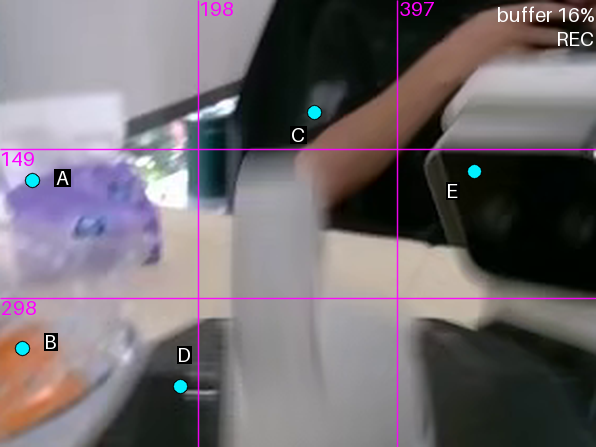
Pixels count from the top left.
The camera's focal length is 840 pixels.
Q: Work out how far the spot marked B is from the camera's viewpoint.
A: 42 centimetres
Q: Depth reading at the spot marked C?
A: 107 centimetres
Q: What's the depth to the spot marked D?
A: 8 centimetres
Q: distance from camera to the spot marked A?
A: 59 centimetres
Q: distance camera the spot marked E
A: 19 centimetres
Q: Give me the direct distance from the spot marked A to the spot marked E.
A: 46 centimetres
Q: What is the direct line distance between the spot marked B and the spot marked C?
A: 70 centimetres
